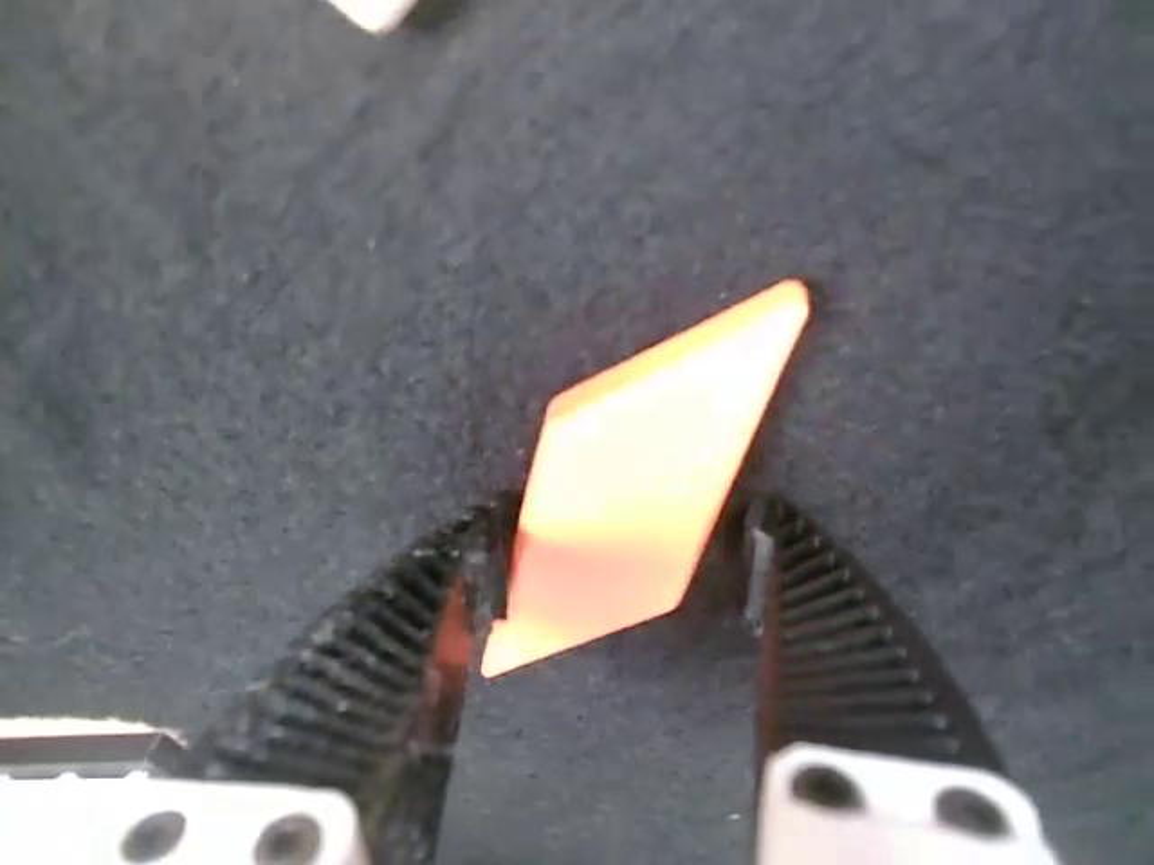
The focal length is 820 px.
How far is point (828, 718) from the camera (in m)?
0.086
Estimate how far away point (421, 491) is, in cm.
12.0
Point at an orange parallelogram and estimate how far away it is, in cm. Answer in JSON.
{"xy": [642, 480], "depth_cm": 11.0}
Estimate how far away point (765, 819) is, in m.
0.074
